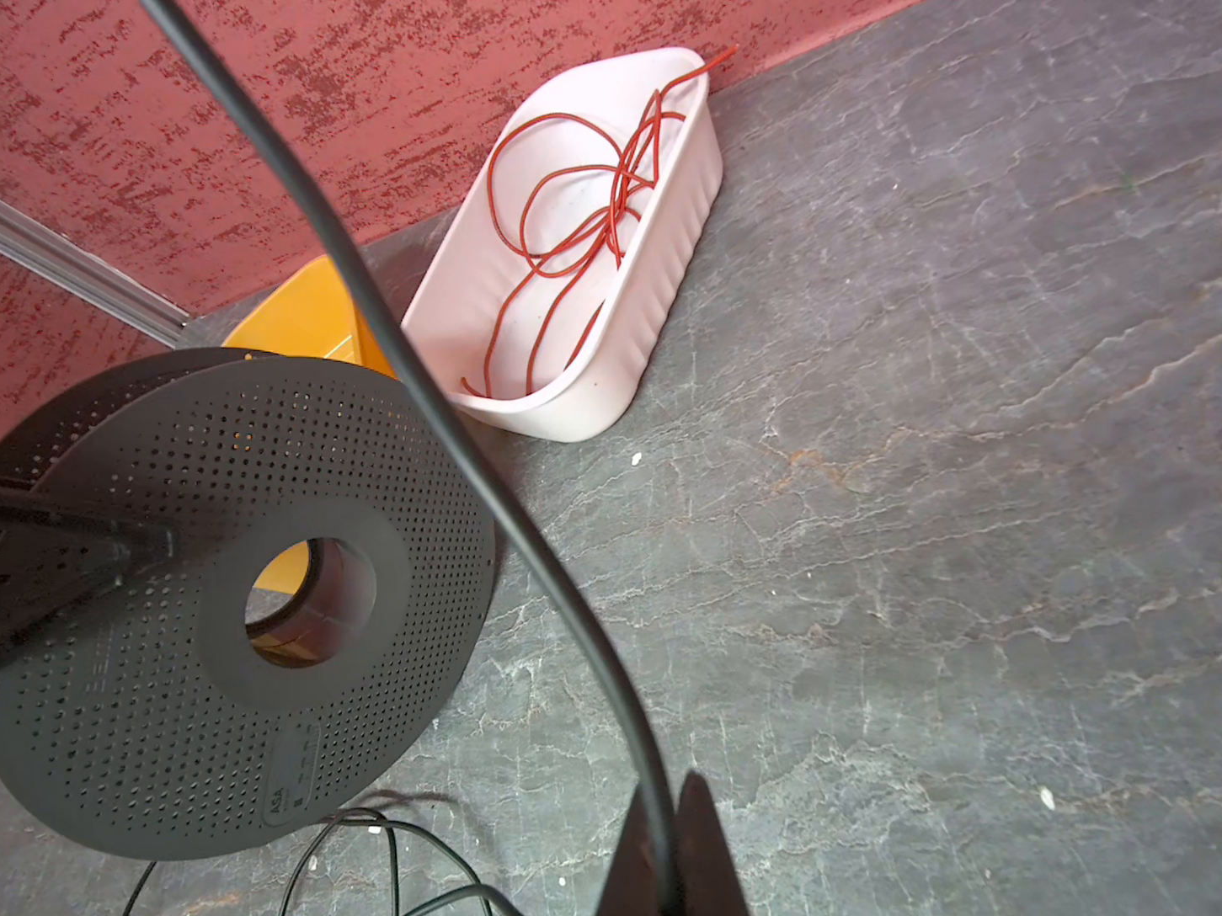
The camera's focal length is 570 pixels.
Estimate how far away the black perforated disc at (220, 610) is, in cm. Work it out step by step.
True size: about 19.6 cm
Opposite edges: (95, 424), (347, 800)
Apparent size = sqrt((347 - 95)^2 + (800 - 424)^2) = 453 px
Depth = focal length * true size / apparent size = 570 * 19.6 / 453 = 24.7 cm
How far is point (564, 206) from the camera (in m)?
0.428
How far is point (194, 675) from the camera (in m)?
0.223
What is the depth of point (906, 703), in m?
0.230
